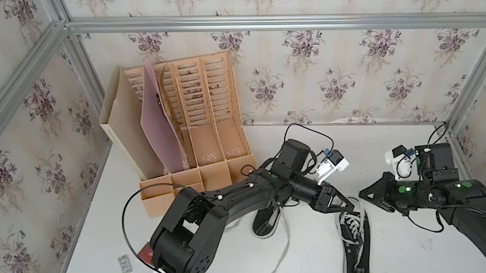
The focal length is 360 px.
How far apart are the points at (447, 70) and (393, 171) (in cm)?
55.4
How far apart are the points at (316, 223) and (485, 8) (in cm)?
74.9
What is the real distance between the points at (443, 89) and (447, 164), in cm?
62.2
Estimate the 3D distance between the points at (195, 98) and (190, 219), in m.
0.64
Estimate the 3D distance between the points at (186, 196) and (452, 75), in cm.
96.1
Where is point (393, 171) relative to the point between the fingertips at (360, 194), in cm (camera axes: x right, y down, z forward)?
4.8, -5.8, -8.5
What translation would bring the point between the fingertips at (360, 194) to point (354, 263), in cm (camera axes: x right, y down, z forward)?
-0.4, 17.7, 4.8
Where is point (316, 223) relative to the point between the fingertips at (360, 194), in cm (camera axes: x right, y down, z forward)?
-8.5, 9.6, 15.0
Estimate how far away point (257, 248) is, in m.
0.94
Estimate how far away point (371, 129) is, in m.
1.26
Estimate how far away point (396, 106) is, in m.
1.24
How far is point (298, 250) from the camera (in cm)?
93.4
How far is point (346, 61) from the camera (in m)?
1.10
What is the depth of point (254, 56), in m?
1.07
